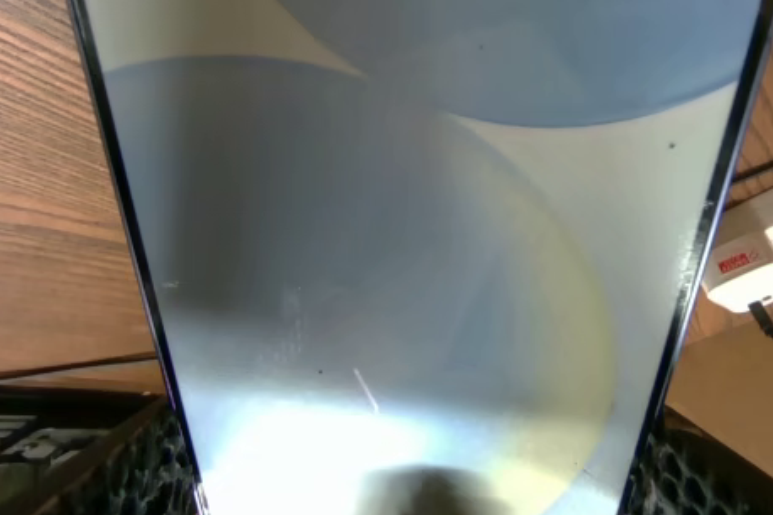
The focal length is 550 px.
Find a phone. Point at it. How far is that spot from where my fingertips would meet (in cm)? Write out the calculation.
Where the fingertips would meet: pixel (418, 428), depth ≈ 9.5 cm
Phone: pixel (424, 112), depth ≈ 6.1 cm
Ahead = object depth − fingertip depth = 6.1 − 9.5 = -3.4 cm
Right of the fingertips ≈ 0.1 cm
Down from the fingertips ≈ -4.7 cm
Straight-line distance = √(ahead² + right² + down²) = √((-3.4)² + 0.1² + (-4.7)²) = 5.8 cm
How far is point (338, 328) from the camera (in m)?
0.075
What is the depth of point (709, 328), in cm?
67.7
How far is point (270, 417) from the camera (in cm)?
8.2
